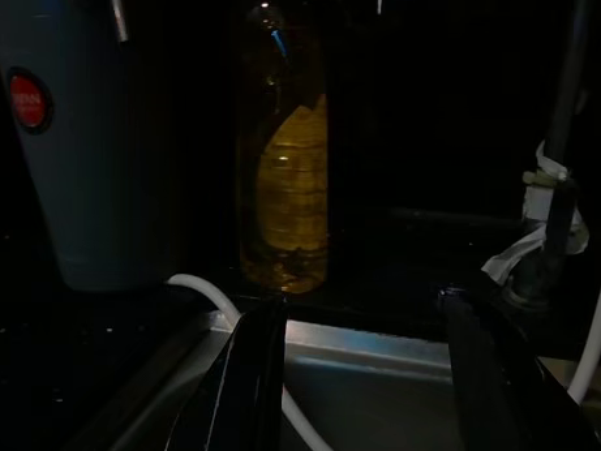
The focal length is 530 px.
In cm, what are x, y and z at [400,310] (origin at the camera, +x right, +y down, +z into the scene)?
(8.0, 6.8, 42.3)

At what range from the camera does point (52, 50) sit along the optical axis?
37.4 cm

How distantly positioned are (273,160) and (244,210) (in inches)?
2.14

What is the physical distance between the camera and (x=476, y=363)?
0.087 metres

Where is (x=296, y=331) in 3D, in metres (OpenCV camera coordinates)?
(-0.003, 0.085, 0.427)

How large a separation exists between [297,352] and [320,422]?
0.186ft

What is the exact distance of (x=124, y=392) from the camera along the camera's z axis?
0.357m

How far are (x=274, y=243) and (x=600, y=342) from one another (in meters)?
0.257

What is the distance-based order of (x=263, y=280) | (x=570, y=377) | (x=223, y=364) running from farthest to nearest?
(x=263, y=280)
(x=570, y=377)
(x=223, y=364)

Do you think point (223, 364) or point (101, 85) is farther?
point (101, 85)

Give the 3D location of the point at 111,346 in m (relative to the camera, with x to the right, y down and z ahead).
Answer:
(-0.136, 0.087, 0.385)

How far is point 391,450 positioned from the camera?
401 mm

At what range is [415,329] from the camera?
1.336 ft

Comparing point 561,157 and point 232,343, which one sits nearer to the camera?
point 232,343

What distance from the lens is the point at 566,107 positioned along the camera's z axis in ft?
1.155

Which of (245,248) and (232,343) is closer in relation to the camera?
(232,343)

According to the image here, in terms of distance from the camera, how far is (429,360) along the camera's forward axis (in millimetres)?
398

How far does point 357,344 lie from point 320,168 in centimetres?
14.2

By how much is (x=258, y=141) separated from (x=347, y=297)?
0.148 metres

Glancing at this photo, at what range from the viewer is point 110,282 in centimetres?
44.0

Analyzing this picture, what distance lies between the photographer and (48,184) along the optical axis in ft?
1.373

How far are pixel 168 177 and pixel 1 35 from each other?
151 mm

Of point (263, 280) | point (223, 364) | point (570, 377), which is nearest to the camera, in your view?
point (223, 364)
